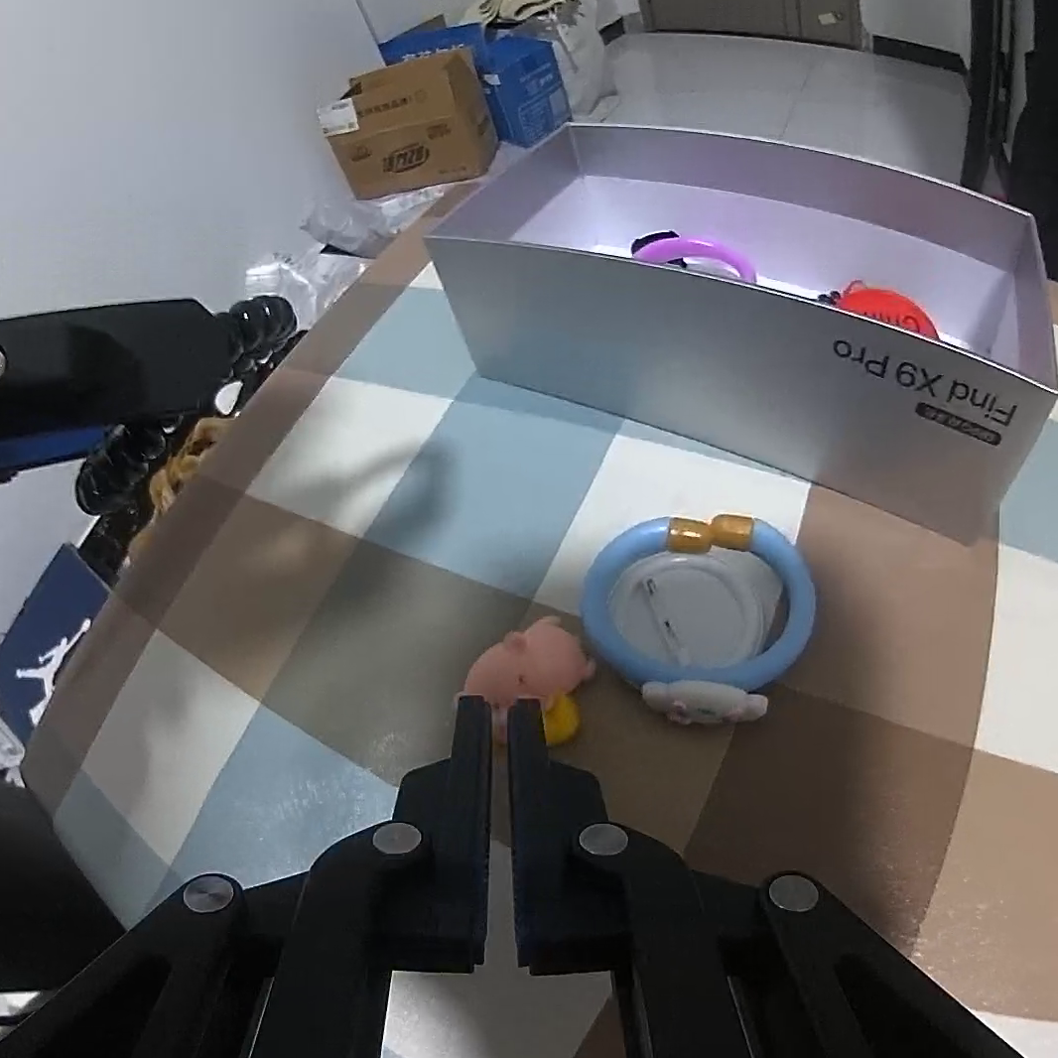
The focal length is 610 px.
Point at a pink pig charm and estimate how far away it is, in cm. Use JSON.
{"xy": [529, 663], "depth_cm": 14.9}
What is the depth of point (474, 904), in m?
0.069
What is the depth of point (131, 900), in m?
0.148
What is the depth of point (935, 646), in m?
0.129
